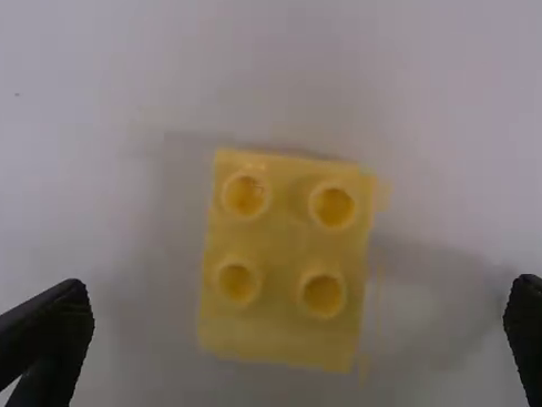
(1) What's the hand-relative offset to the yellow block seen at (282, 261) in inches?
Solution: 0.1 inches to the left / 0.5 inches up / 0.1 inches back
